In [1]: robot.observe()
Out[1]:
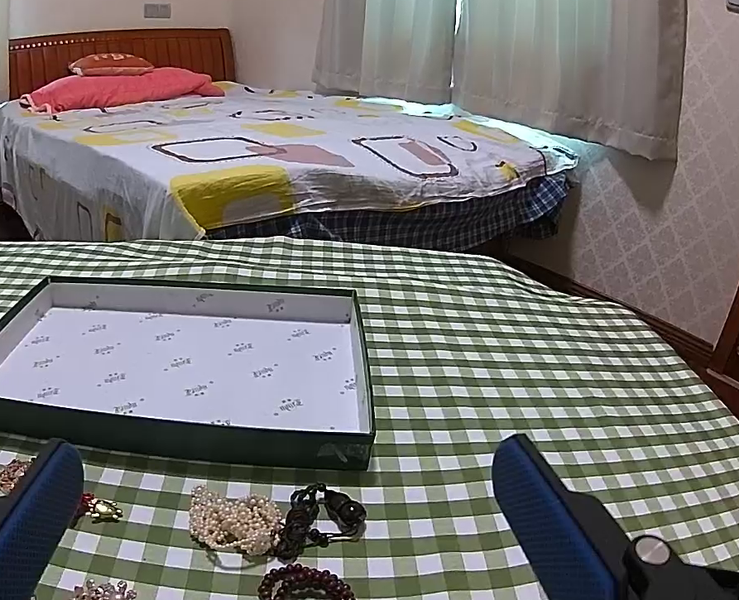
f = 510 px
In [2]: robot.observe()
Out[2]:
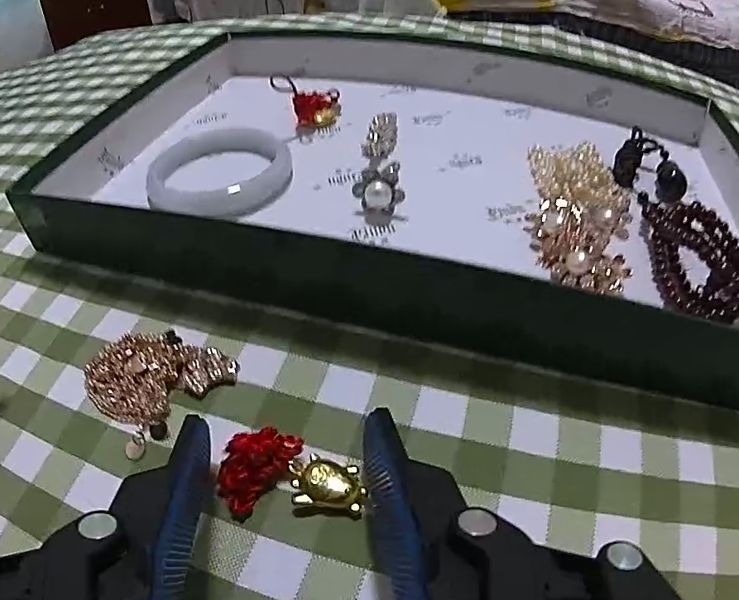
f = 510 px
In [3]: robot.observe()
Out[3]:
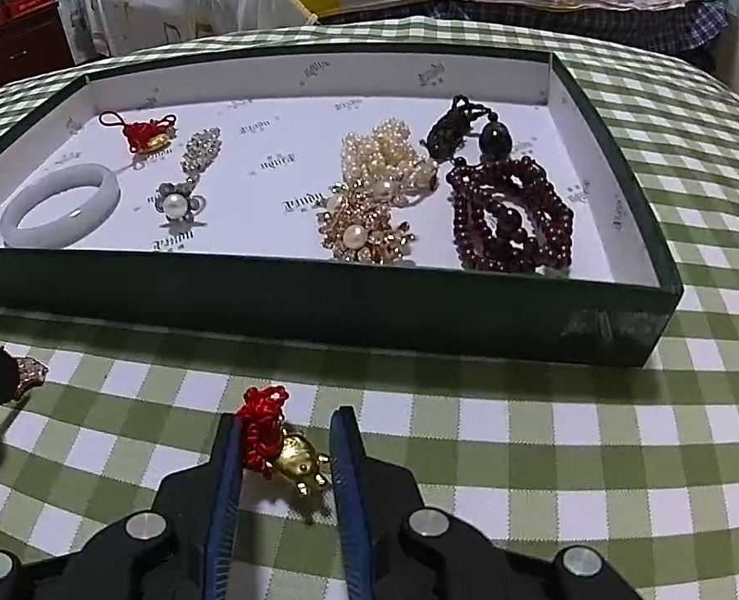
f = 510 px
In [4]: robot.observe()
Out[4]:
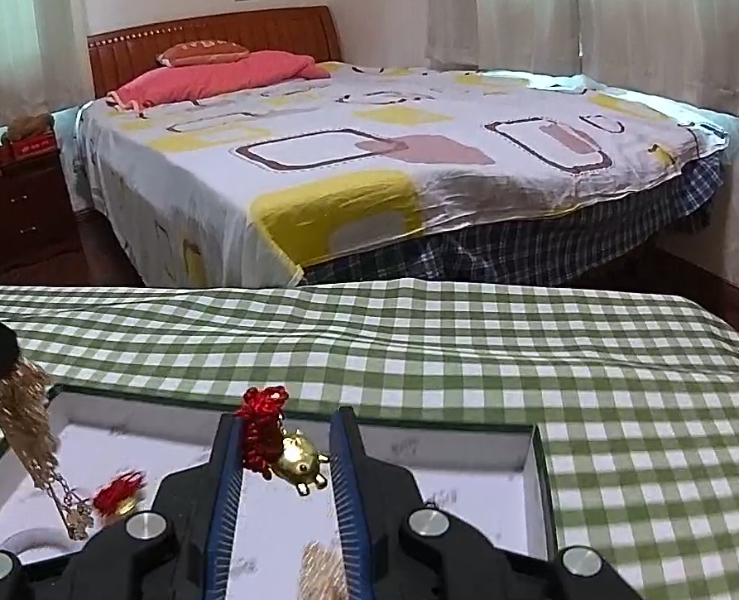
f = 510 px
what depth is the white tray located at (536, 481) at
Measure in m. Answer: approx. 0.26 m
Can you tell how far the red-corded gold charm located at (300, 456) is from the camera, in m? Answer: approx. 0.12 m
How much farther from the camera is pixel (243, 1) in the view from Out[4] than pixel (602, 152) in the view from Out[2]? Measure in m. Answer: 2.11 m
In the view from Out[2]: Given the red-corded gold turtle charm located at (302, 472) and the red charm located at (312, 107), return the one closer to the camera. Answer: the red-corded gold turtle charm
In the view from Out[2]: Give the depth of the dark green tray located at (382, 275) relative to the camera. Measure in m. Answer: approx. 0.15 m
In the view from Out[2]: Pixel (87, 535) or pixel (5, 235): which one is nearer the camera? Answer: pixel (87, 535)
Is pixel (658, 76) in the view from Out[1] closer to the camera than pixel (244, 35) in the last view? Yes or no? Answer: yes
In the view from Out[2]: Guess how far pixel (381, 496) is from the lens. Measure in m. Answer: approx. 0.10 m
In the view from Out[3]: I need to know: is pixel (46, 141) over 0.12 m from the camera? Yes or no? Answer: yes
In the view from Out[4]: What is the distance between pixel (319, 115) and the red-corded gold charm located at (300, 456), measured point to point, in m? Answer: approx. 1.03 m
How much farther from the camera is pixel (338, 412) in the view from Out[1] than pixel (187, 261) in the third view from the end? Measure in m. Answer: 0.22 m
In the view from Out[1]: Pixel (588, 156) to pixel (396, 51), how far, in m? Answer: approx. 0.90 m
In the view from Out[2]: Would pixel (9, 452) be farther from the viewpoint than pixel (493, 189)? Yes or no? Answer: no
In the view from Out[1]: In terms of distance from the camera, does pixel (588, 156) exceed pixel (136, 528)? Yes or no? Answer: yes
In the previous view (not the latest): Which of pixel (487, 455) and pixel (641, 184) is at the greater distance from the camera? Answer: pixel (641, 184)
